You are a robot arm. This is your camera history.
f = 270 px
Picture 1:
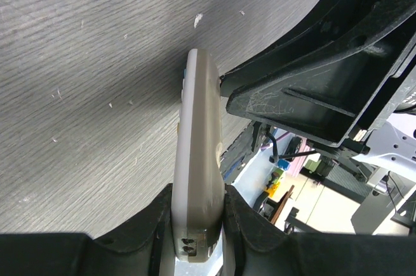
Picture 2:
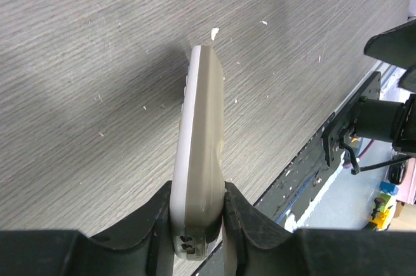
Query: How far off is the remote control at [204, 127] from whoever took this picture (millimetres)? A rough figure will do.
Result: 129 mm
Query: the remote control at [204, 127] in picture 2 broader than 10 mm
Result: yes
